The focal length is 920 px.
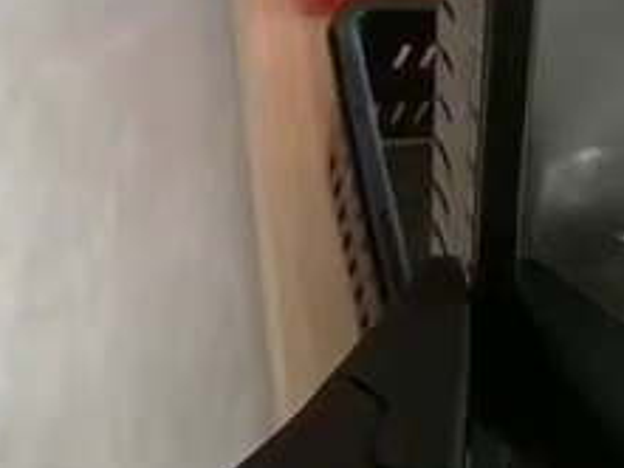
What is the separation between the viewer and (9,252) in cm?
25.0

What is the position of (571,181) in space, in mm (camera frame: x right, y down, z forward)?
(44, -9, 151)

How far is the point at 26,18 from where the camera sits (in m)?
0.269

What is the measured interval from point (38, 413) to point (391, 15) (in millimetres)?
133

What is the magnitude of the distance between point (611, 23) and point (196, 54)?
0.164 metres

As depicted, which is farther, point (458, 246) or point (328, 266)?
point (328, 266)

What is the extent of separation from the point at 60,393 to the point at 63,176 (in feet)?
0.190

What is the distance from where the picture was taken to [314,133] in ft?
0.762

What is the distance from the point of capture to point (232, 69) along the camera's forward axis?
28.2 centimetres

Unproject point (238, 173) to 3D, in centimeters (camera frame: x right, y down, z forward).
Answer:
(-2.1, -1.8, 27.3)

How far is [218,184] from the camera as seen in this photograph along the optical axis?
27.1 centimetres

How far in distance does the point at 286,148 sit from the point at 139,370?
71mm

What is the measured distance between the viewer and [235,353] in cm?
25.8

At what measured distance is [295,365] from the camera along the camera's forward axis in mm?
222

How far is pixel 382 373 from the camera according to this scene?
2.99 inches

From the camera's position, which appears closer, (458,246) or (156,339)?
(458,246)

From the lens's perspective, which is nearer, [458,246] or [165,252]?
[458,246]

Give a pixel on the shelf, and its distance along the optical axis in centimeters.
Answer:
[272,100], 23.6 centimeters
